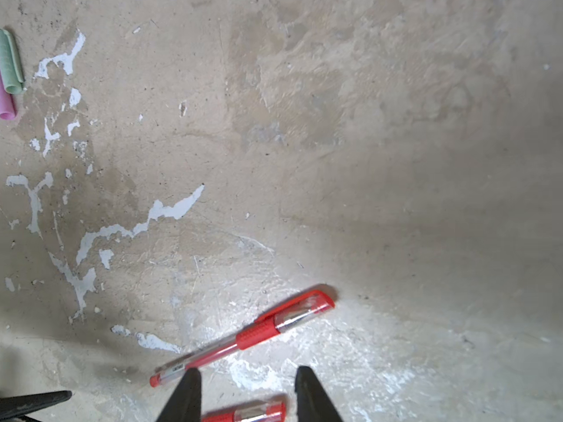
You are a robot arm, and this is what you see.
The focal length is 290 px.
1. How far must the jaws travel forward to reach the level of the red gel pen seen at (311,303)?
Options: 0.119 m | 0.040 m | 0.024 m | 0.069 m
0.069 m
2. Am I to the right of the red gel pen seen at (311,303), meaning I should slide left?
Options: Yes | No
No
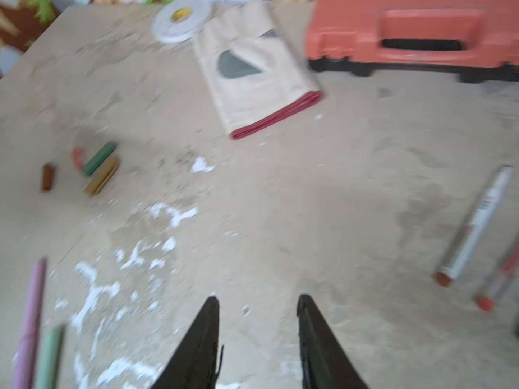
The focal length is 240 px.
3. How far must the jaws travel forward to reach the level of the pale green matte pen?
Options: 0.077 m | 0.041 m
0.077 m
4. Am I to the right of the pale green matte pen, meaning I should slide left?
Options: No | Yes
Yes
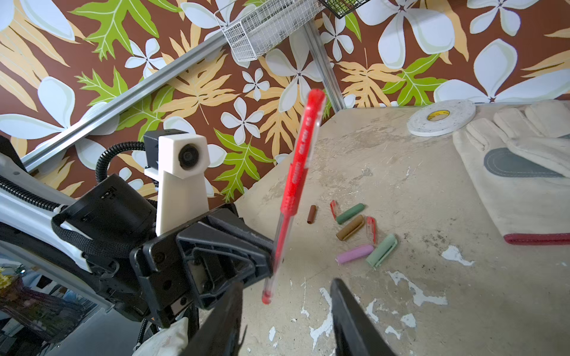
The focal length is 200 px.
5. How far must the jaws travel forward to reach the level of the red pen seen at (317,98)?
Options: 0.015 m | 0.007 m | 0.031 m | 0.066 m
0.031 m
6. Am I to the right of the red pen seen at (317,98), meaning I should slide left?
Options: Yes | No
No
